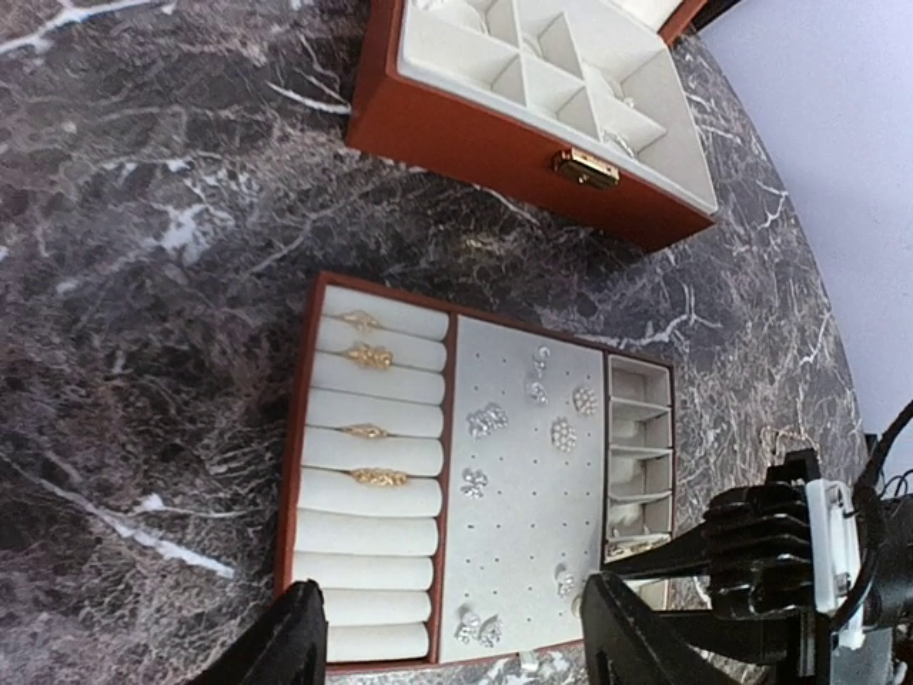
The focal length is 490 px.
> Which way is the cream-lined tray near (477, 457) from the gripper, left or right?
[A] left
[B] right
[B]
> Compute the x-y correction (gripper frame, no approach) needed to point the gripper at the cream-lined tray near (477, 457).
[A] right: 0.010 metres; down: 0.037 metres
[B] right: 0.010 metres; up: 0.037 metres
[A]
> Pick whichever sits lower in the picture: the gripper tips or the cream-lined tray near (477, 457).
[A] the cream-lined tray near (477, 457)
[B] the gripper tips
[B]
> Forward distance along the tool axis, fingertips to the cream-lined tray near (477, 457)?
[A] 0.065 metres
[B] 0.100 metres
[B]
